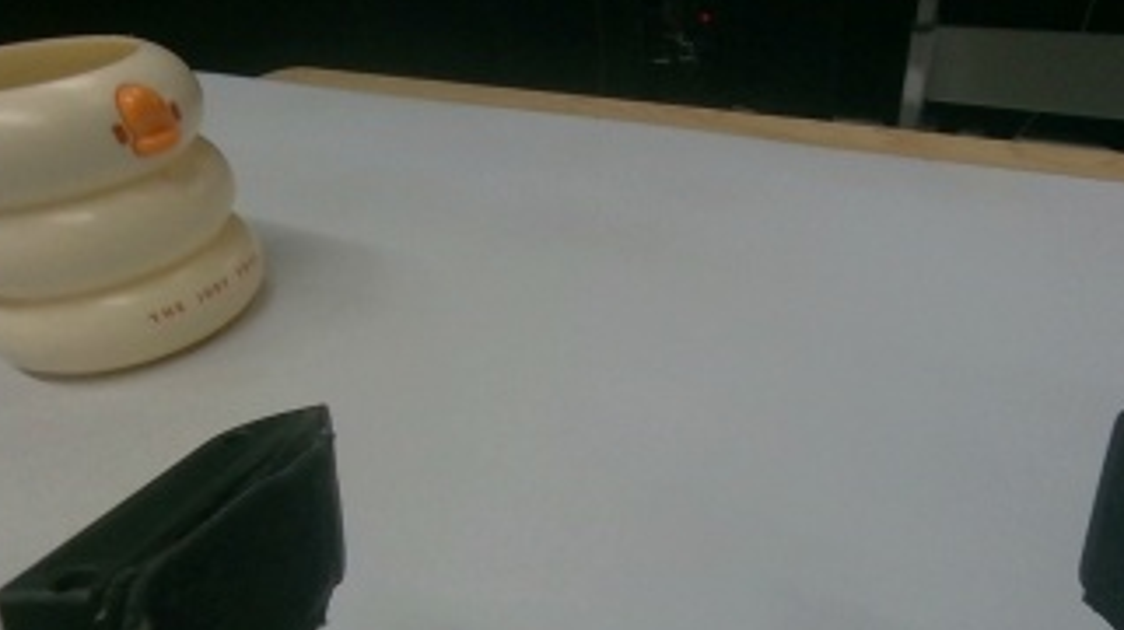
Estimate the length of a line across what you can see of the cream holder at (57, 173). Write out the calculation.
Actual size ≈ 12.9 cm
Edges: (11, 48), (131, 366)
Apparent size = √((131 − 11)² + (366 − 48)²) = 340 px
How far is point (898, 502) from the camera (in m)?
0.210
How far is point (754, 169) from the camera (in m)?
0.400
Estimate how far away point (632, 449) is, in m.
0.233
